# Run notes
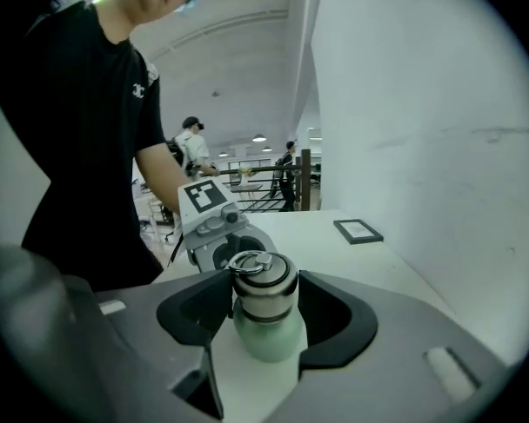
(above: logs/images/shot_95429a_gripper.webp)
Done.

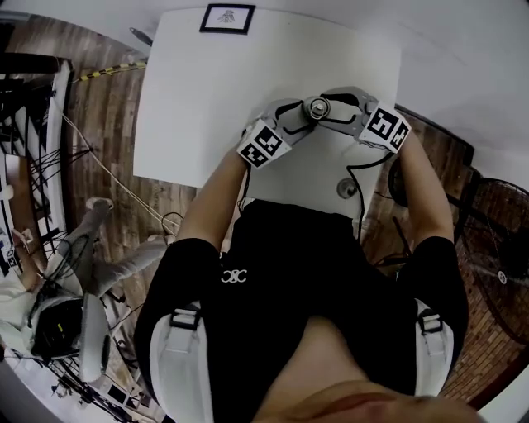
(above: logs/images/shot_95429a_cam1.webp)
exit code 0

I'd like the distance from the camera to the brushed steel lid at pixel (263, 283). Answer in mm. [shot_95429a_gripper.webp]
Depth: 83 millimetres.
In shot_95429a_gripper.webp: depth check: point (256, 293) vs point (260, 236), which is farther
Point (260, 236) is the more distant one.
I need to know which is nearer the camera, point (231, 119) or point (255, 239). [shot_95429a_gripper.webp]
point (255, 239)
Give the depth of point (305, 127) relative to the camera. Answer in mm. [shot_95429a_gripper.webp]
3780 millimetres from the camera.
